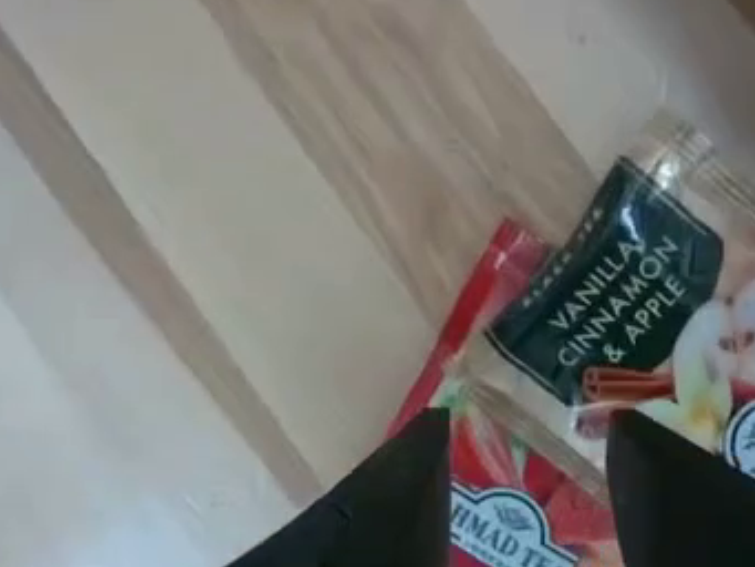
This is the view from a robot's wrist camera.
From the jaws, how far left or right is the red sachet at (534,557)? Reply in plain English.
The lateral shift required before the jaws line up with the red sachet at (534,557) is 0.5 centimeters to the right.
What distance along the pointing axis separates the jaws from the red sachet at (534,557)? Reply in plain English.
Looking down the gripper's axis, the fingertips are behind the red sachet at (534,557) by 2.8 centimeters.
